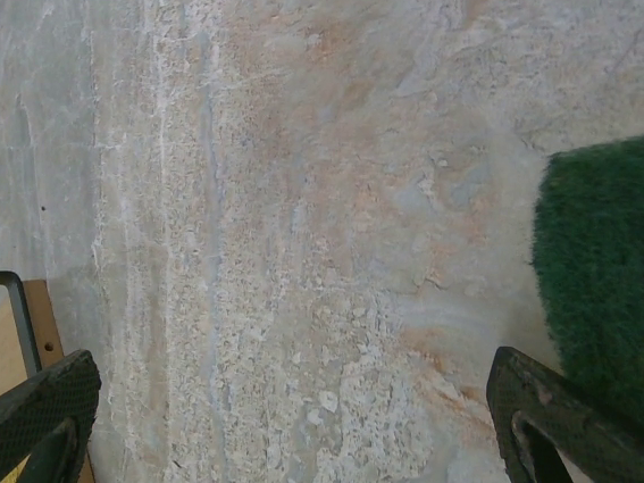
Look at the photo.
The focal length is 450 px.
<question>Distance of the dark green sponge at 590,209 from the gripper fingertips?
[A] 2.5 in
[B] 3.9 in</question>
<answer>[A] 2.5 in</answer>
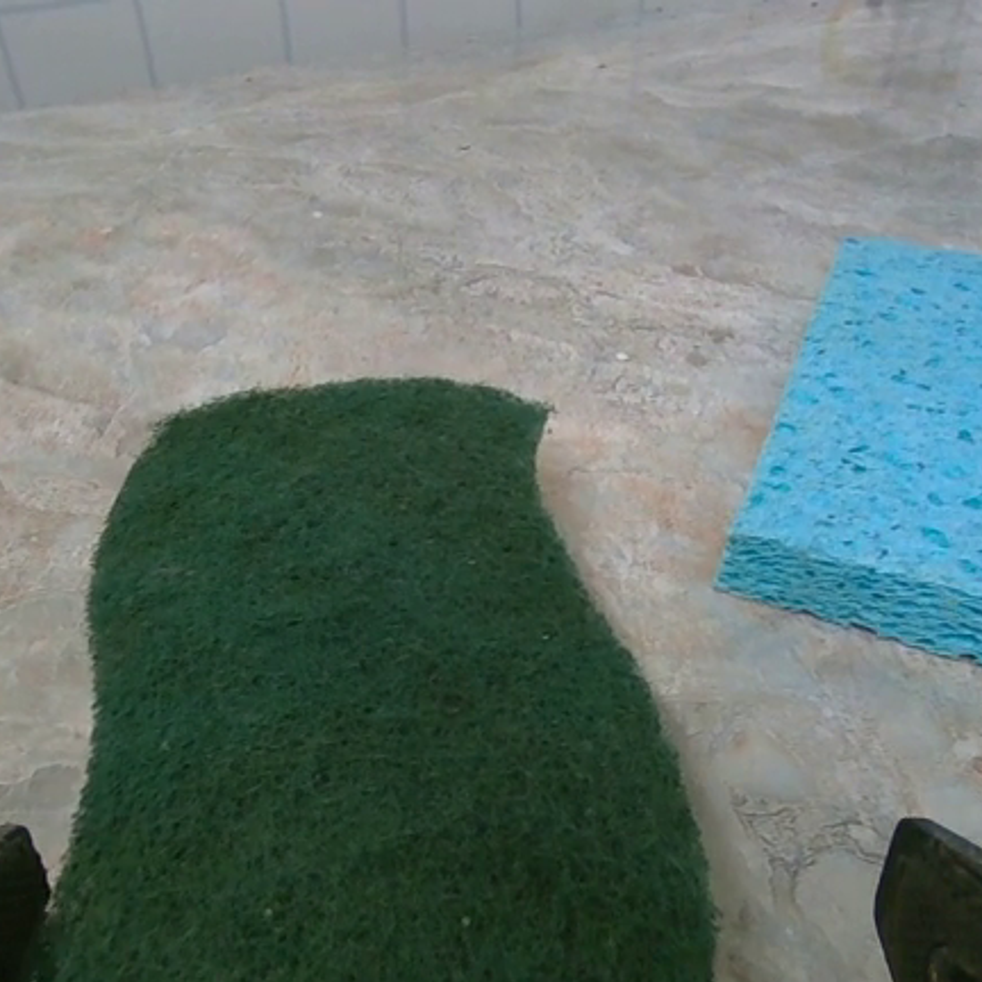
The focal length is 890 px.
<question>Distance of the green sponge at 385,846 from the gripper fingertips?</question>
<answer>0.4 in</answer>
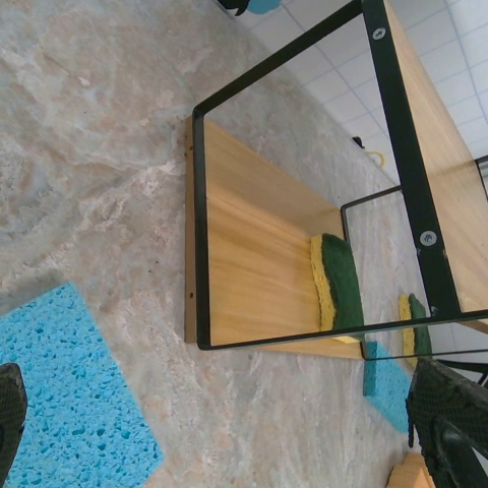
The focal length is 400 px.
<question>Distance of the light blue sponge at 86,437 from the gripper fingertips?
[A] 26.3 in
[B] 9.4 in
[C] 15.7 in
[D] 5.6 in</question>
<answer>[D] 5.6 in</answer>
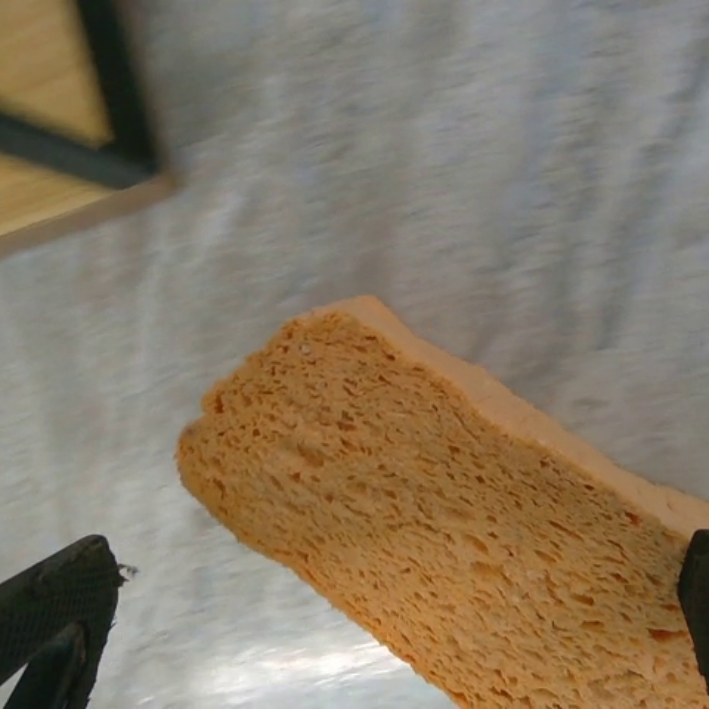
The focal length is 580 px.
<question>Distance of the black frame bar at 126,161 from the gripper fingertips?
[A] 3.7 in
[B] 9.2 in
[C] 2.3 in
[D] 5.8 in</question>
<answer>[A] 3.7 in</answer>
